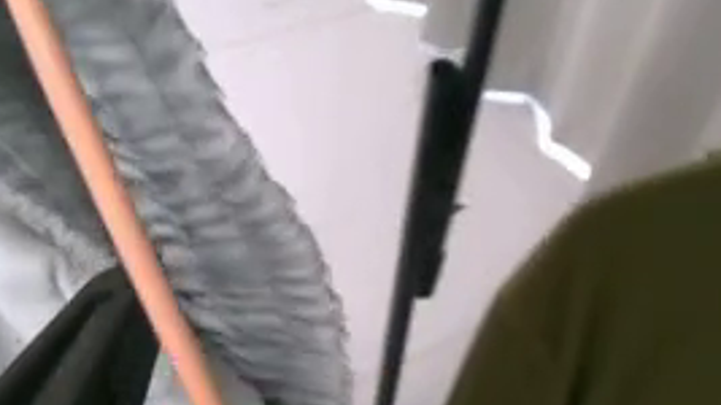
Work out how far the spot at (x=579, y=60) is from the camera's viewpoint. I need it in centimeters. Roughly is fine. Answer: I'd estimate 154 cm.
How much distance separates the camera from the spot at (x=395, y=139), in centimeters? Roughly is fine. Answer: Around 171 cm.
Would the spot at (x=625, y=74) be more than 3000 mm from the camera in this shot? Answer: no
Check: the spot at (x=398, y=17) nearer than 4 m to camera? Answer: yes
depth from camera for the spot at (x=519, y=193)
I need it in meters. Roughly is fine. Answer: I'd estimate 1.65 m.
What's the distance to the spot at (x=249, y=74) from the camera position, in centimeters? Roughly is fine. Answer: Close to 179 cm.
